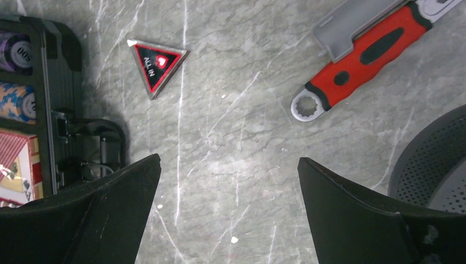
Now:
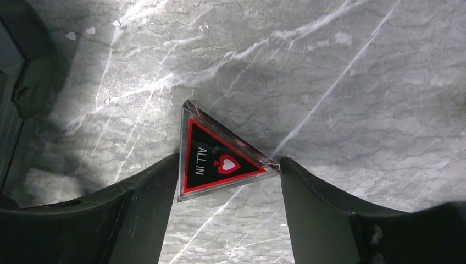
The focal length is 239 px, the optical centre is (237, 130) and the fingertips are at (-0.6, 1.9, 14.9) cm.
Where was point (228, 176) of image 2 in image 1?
[165, 69]
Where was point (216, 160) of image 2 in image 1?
[155, 62]
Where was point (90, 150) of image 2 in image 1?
[108, 93]
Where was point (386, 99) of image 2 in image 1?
out of view
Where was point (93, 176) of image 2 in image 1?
[114, 110]
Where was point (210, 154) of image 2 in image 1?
[151, 59]
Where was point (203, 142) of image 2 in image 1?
[146, 55]
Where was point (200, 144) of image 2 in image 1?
[144, 56]
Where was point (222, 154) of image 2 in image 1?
[156, 56]
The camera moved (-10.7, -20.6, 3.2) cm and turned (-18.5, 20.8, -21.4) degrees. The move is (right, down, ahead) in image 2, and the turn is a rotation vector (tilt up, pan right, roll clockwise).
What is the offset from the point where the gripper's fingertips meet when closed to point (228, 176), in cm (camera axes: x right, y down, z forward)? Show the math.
Same point in image 1: (165, 69)
Lens distortion: small
Corrected for the turn = (165, 69) rotated by (18.5, -20.8, 21.4) degrees = (88, -101)
Shift in y = -101 - 176 = -277 px
Pixels from centre = -101 - 130 = -231 px
Depth = (focal length · move down - pixels from centre · move ahead) / shift = (239 · (-20.6) - (-231) · 3.2) / (-277) = (-4923.4 - (-739.2)) / (-277) = -4184.2 / (-277) = 15.1 cm
Right of the camera = (x - centre x) · depth / focal length = (228 - 237) · 15.1 / 239 = -0.6 cm
Down from the camera = (y - centre y) · depth / focal length = (176 - 130) · 15.1 / 239 = 2.9 cm
Offset = (right, down, depth) - fingertips = (-0.6, 2.9, 15.1) - (-0.6, 1.9, 14.9) = (0.0, 1.0, 0.2) cm
Between the fingers? yes
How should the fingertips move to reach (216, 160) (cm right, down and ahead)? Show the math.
Same point in image 1: (155, 62)
Lens distortion: small
Corrected for the turn = (155, 62) rotated by (18.5, -20.8, 21.4) degrees = (74, -123)
Shift in y = -123 - 160 = -283 px
Pixels from centre = -123 - 130 = -253 px
Depth = (focal length · move down - pixels from centre · move ahead) / shift = (239 · (-20.6) - (-253) · 3.2) / (-283) = (-4923.4 - (-809.6)) / (-283) = -4113.8 / (-283) = 14.5 cm
Right of the camera = (x - centre x) · depth / focal length = (216 - 237) · 14.5 / 239 = -1.3 cm
Down from the camera = (y - centre y) · depth / focal length = (160 - 130) · 14.5 / 239 = 1.8 cm
Offset = (right, down, depth) - fingertips = (-1.3, 1.8, 14.5) - (-0.6, 1.9, 14.9) = (-0.7, -0.1, -0.4) cm
Between the fingers? yes
